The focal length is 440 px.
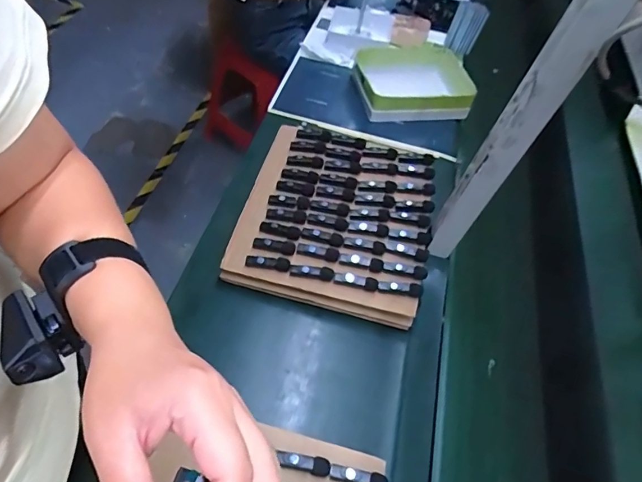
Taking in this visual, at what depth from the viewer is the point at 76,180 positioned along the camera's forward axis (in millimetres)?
327

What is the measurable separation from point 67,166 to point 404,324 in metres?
0.49

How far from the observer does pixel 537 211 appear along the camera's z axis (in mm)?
655

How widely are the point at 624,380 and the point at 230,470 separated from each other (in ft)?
2.89

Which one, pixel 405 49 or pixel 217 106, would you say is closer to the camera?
pixel 405 49

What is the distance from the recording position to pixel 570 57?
463mm

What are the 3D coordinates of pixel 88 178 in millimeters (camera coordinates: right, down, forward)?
(-183, -49, 338)

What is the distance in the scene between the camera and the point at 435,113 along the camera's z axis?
0.96 meters

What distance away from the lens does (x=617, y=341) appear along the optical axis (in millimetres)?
847

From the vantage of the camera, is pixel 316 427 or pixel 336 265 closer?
pixel 316 427

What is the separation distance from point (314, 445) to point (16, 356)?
35.0 centimetres

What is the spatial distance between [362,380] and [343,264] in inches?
6.66

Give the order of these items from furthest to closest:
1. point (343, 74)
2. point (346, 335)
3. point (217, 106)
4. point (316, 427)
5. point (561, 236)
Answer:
point (217, 106), point (343, 74), point (561, 236), point (346, 335), point (316, 427)

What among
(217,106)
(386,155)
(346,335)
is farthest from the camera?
(217,106)

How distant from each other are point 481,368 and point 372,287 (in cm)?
20.1

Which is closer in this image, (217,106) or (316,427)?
(316,427)

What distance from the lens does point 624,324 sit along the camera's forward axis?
838 millimetres

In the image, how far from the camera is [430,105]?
0.95 metres

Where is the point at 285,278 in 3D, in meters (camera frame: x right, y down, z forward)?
(-0.053, 0.056, 0.652)

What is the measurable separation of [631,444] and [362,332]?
0.53 m

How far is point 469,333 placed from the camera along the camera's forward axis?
0.69 meters

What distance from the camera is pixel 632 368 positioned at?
810 millimetres

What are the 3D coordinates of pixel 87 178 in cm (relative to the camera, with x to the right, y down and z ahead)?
(-18.4, -4.9, 33.8)
